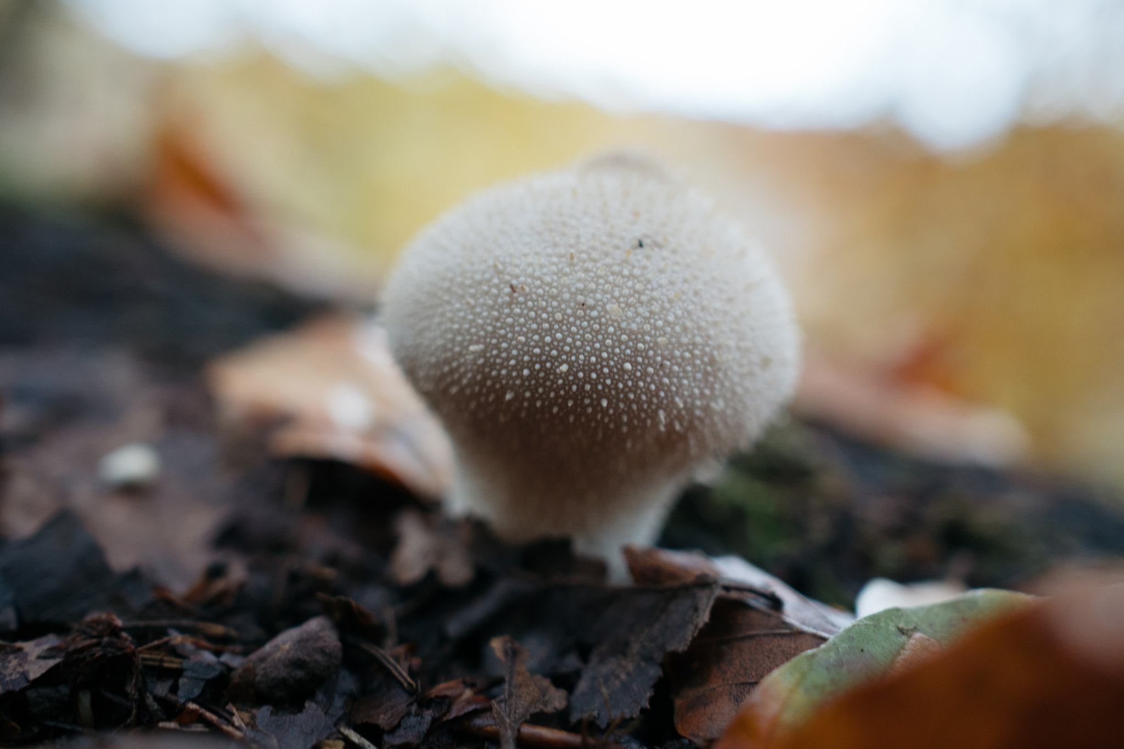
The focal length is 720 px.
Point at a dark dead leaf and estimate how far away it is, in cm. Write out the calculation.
Pixel: (734, 577)
Edges: (624, 550), (849, 620)
Size in pixels = sqrt((849 - 624)^2 + (620 - 550)^2) = 236 px
True size ≈ 2.3 cm
Distance = focal length * true size / size in pixels = 720 * 2.3 / 236 = 7.0 cm
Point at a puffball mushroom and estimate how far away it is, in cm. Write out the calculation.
Pixel: (589, 349)
Edges: (410, 379), (791, 312)
Size in pixels = sqrt((791 - 410)^2 + (379 - 312)^2) = 387 px
True size ≈ 3.8 cm
Distance = focal length * true size / size in pixels = 720 * 3.8 / 387 = 7.1 cm
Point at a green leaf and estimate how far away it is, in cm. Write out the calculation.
Pixel: (870, 654)
Edges: (746, 708), (1027, 595)
Size in pixels = sqrt((1027 - 746)^2 + (708 - 595)^2) = 303 px
True size ≈ 2.4 cm
Distance = focal length * true size / size in pixels = 720 * 2.4 / 303 = 5.7 cm
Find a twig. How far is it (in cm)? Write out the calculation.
Pixel: (185, 624)
Edges: (122, 624), (237, 632)
Size in pixels = sqrt((237 - 122)^2 + (632 - 624)^2) = 115 px
True size ≈ 1.1 cm
Distance = focal length * true size / size in pixels = 720 * 1.1 / 115 = 6.9 cm
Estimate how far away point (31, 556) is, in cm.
7.5
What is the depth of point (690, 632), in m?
0.07
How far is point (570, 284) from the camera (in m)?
0.07
